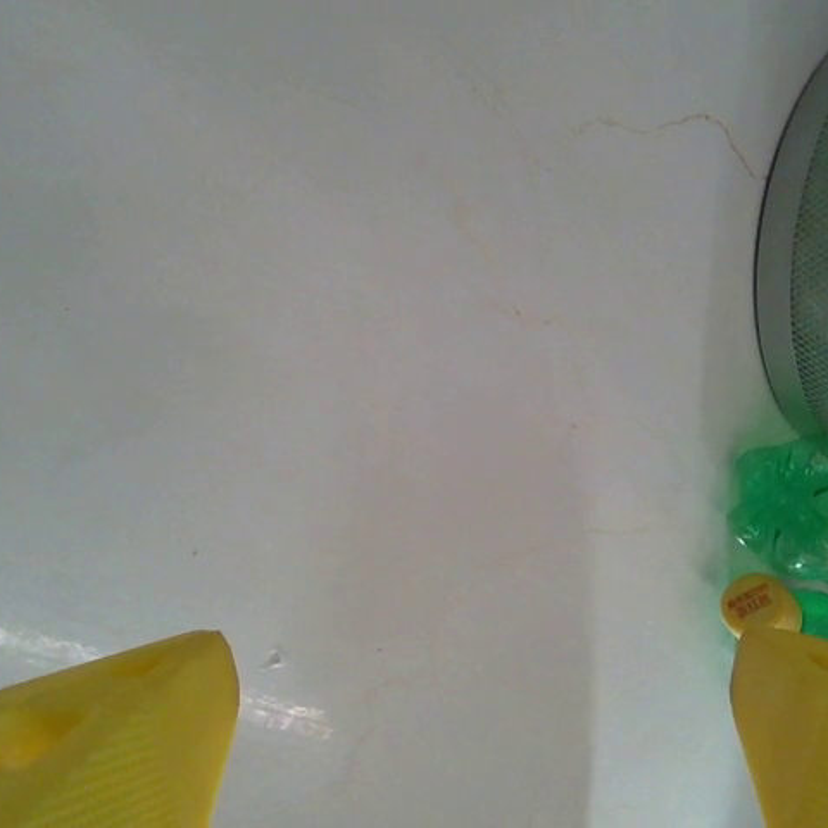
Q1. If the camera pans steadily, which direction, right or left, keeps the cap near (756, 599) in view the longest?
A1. Right

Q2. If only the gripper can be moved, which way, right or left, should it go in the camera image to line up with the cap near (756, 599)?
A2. Right

